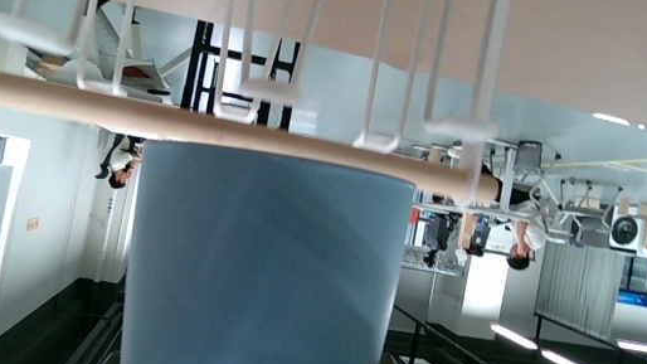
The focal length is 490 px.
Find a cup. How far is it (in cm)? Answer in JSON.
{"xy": [259, 318], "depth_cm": 10.0}
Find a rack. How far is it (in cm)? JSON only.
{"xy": [497, 15], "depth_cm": 20.1}
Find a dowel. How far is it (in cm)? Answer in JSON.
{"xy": [191, 122], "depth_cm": 20.1}
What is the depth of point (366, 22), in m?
0.49
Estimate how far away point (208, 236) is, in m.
0.10
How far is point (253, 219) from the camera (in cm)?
9.7
